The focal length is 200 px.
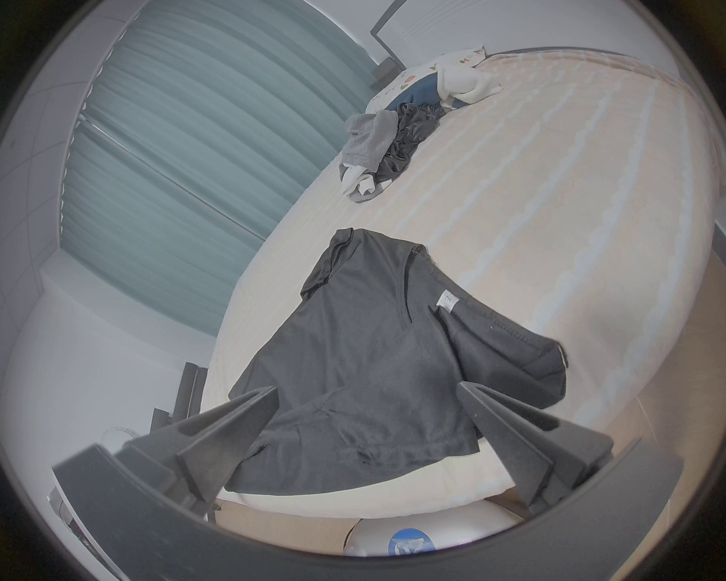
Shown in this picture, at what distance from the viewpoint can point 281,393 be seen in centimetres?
30.0

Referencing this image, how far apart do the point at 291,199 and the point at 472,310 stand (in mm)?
1733

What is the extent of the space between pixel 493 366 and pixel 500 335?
0.025m

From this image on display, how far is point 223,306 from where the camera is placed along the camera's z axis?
202.9 centimetres

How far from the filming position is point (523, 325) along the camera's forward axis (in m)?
0.128

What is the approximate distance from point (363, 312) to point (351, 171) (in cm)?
31.2

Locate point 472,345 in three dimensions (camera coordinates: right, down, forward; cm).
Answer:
(9.0, 4.5, 14.6)

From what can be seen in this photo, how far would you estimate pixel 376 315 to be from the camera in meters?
0.241

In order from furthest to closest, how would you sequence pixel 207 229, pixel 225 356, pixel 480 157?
pixel 207 229
pixel 225 356
pixel 480 157

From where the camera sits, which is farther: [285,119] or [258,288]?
[285,119]

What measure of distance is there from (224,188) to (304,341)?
1.685 meters

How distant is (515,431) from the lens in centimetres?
4.6

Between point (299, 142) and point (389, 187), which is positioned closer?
point (389, 187)

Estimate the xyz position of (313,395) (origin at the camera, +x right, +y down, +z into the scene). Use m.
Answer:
(-0.068, 0.145, 0.248)

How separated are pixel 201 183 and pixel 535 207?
197.5 centimetres

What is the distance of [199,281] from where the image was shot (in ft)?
5.656

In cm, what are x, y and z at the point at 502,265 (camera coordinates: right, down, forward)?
(13.2, -2.3, 16.0)

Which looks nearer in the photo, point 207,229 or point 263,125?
point 263,125

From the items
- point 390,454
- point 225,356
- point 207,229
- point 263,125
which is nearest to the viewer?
point 390,454

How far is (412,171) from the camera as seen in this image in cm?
35.2

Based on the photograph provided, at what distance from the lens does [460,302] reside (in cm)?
17.3

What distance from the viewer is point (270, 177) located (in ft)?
4.462

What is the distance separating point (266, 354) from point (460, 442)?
0.412m
